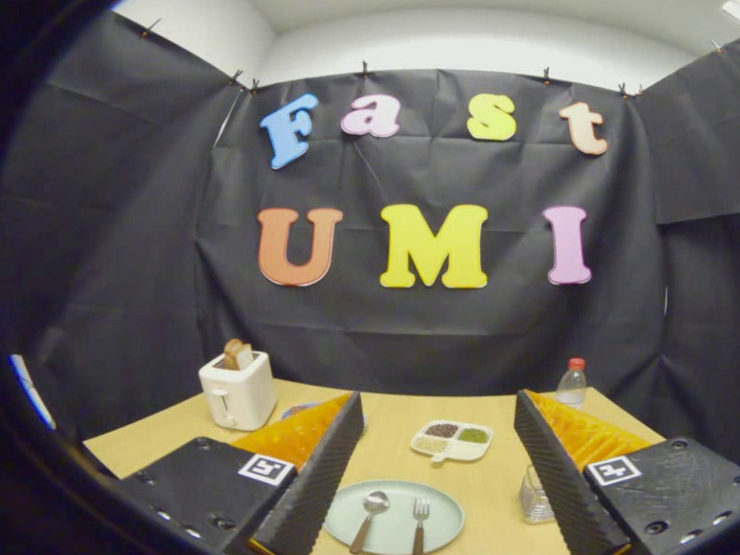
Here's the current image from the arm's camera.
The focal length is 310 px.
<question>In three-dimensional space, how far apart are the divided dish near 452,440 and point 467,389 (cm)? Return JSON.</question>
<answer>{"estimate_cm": 44.0}</answer>
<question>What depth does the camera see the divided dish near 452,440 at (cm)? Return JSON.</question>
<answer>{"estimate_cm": 55.4}</answer>
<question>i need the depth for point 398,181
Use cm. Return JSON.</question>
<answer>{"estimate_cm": 102.9}</answer>
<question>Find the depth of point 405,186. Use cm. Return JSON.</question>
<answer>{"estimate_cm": 102.5}</answer>
